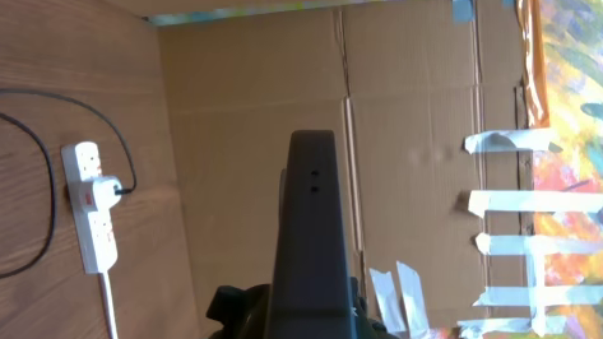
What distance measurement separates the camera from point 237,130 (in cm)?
100.9

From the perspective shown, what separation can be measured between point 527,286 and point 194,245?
83.4 centimetres

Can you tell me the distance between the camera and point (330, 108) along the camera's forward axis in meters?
0.98

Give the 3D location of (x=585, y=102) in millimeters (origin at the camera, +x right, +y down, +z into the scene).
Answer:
(653, -154, 918)

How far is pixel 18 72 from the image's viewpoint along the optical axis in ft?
1.84

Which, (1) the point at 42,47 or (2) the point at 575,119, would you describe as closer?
(1) the point at 42,47

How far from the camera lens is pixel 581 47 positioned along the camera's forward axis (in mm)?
900

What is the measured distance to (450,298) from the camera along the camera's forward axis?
1.02 metres

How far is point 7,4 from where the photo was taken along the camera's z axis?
21.63 inches

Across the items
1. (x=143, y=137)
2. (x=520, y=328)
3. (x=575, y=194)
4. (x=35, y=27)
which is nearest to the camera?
(x=35, y=27)

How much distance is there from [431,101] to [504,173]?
245 millimetres

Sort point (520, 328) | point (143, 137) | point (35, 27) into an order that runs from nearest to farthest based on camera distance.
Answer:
point (35, 27) → point (143, 137) → point (520, 328)

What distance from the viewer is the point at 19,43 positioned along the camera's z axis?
0.57 meters

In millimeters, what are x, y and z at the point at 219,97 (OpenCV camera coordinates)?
(-196, -174, 1001)

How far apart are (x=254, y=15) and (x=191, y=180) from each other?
42.5 centimetres

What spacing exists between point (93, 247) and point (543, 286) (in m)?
0.99

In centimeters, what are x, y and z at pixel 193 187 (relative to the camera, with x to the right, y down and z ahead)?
(-26.9, 4.5, 104.1)

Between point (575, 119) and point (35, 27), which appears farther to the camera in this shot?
point (575, 119)

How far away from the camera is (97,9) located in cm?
75.7

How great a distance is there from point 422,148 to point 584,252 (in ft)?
1.55

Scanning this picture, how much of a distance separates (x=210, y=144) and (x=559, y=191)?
841 millimetres

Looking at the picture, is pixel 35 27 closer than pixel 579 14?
Yes

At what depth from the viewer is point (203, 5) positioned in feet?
2.87
